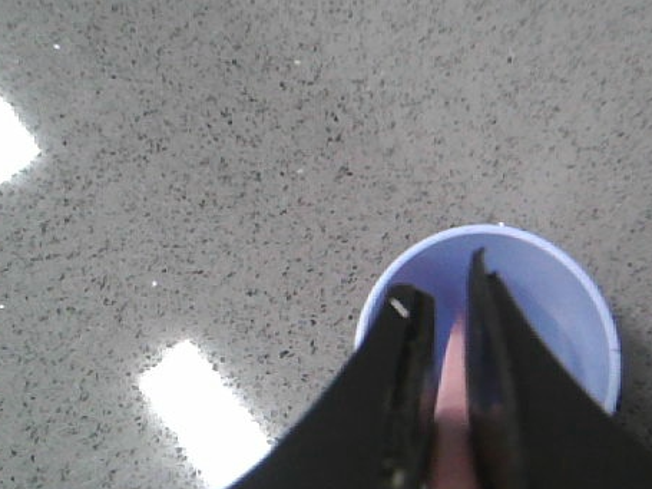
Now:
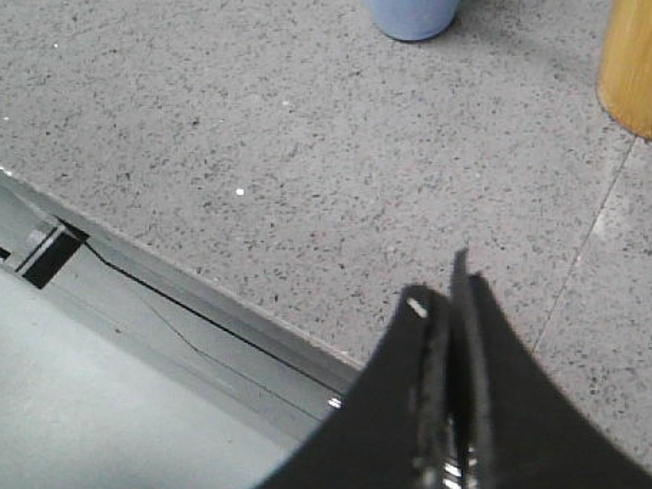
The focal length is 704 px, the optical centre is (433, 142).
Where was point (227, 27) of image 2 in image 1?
[223, 322]
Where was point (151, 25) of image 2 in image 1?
[130, 278]
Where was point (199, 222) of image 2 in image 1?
out of view
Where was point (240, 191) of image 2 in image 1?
out of view
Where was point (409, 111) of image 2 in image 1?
out of view
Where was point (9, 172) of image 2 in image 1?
out of view
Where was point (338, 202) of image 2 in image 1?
out of view
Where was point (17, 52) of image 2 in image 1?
out of view
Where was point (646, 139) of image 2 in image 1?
out of view
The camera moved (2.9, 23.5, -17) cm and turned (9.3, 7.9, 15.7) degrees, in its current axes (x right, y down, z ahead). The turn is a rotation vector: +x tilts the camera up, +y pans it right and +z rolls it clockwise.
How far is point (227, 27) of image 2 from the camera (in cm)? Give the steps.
Match in image 1: (223, 322)
Lens distortion: small
Without the rotation = (223, 322) rotated by (-9.3, -7.9, -15.7) degrees = (176, 533)
Shift in y = 533 − 27 = 506 px
Pixels from centre = 533 − 142 = 391 px
Depth = (focal length × move down − pixels from centre × move ahead) / shift = (704 × 23.5 − 391 × (-17)) / 506 = (16544 − (-6647)) / 506 = 23191 / 506 = 45.8 cm
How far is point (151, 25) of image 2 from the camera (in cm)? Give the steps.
Match in image 1: (130, 278)
Lens distortion: small
Without the rotation = (130, 278) rotated by (-9.3, -7.9, -15.7) degrees = (59, 518)
Shift in y = 518 − 25 = 493 px
Pixels from centre = 518 − 142 = 376 px
Depth = (focal length × move down − pixels from centre × move ahead) / shift = (704 × 23.5 − 376 × (-17)) / 493 = (16544 − (-6392)) / 493 = 22936 / 493 = 46.5 cm
